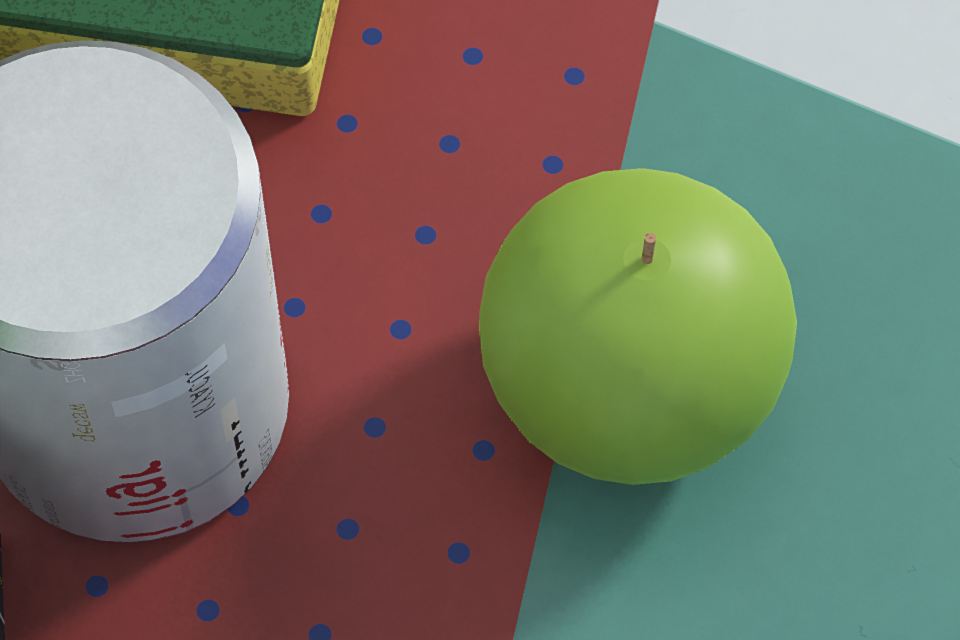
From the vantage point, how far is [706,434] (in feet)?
1.834

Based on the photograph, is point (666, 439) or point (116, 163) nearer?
point (116, 163)

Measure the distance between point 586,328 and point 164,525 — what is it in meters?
0.112

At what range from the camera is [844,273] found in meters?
0.627

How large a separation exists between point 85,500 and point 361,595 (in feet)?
0.227

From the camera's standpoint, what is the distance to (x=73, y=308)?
498 millimetres

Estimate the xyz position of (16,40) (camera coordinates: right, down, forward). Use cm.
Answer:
(-11.6, -7.0, 63.1)

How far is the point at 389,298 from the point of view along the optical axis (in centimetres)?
62.2

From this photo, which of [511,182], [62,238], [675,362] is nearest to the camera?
[62,238]

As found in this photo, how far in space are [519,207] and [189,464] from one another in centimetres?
12.2

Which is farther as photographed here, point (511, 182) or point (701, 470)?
point (511, 182)

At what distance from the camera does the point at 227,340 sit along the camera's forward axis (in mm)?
524

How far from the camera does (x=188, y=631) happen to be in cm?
58.4

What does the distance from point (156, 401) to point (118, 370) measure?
0.067 feet

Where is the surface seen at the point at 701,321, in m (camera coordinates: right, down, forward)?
(0.048, 0.000, 0.549)

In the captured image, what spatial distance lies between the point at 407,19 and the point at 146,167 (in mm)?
161

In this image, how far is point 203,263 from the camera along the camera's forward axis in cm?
50.2

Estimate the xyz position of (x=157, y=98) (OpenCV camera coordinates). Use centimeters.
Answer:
(-6.6, -4.6, 51.9)

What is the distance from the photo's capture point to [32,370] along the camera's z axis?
1.654 ft

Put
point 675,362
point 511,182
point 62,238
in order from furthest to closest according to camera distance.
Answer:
1. point 511,182
2. point 675,362
3. point 62,238

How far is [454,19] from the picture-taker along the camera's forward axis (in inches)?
25.90

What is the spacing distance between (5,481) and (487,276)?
122mm

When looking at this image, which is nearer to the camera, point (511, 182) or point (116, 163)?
point (116, 163)
